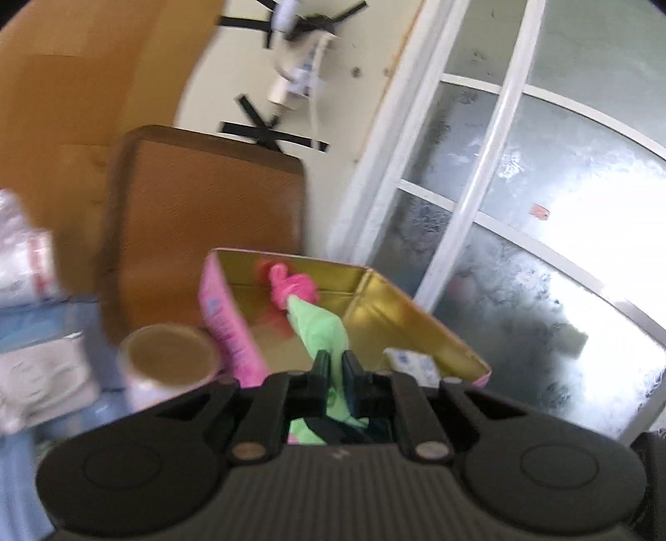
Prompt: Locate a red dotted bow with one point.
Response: no red dotted bow in view

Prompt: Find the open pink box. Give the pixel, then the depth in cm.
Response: (227,329), 28 cm

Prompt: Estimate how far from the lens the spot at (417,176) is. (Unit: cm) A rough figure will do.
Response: 60 cm

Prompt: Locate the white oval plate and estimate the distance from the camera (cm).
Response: no white oval plate in view

